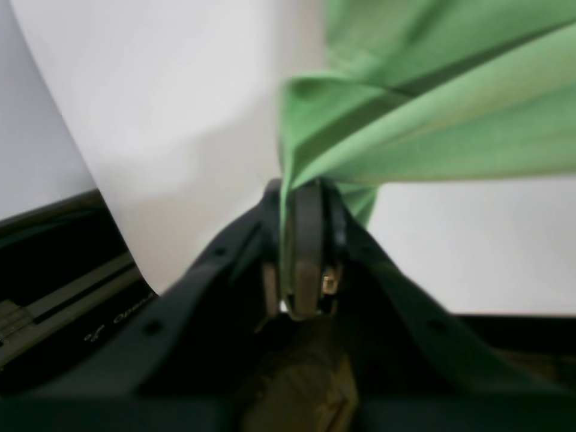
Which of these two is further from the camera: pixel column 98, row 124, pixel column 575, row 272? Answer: Pixel column 98, row 124.
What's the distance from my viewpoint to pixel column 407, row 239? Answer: 18.6 cm.
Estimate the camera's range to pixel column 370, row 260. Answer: 8.1 cm.
